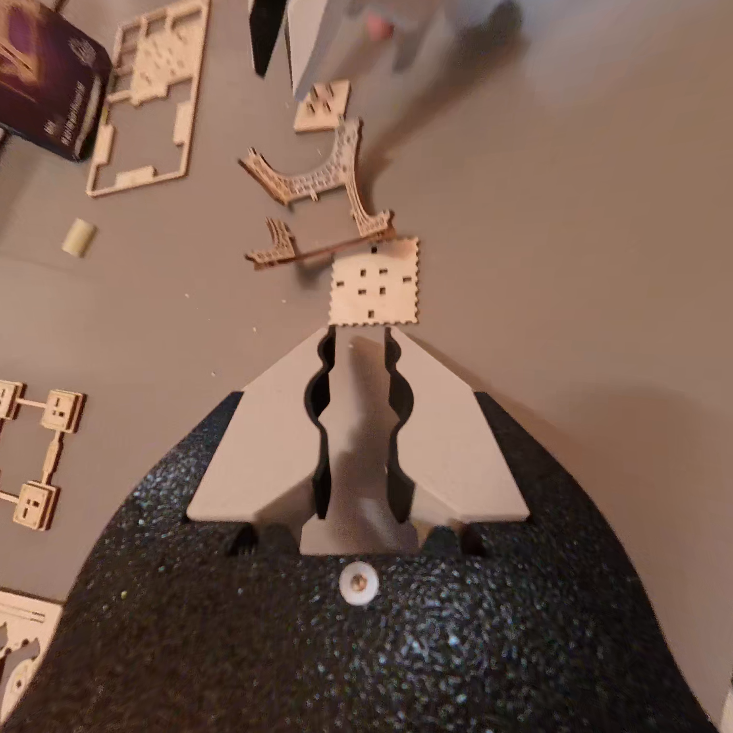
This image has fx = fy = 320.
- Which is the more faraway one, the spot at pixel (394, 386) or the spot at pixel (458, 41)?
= spot at pixel (458, 41)
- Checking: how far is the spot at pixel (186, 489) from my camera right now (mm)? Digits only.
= 67
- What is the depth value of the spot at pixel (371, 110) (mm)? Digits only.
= 192
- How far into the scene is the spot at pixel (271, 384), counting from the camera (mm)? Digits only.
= 98
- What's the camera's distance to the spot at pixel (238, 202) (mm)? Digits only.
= 205
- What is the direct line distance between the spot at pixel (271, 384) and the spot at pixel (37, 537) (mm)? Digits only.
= 221
